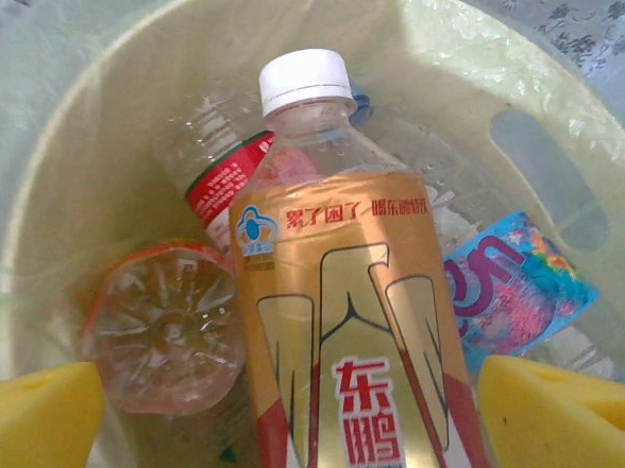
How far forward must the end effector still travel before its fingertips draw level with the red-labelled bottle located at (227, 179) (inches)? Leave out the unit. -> 3.7
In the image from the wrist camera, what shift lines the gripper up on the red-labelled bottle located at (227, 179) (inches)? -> 1.0 left and 0.6 up
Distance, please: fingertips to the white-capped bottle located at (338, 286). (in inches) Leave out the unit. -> 1.0
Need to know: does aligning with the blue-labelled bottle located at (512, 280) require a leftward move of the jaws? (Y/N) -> N
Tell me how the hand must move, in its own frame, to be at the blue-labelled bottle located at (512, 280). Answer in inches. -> 3.6 right, 0.9 down and 2.9 forward
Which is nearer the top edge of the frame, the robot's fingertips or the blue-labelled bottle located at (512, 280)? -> the blue-labelled bottle located at (512, 280)
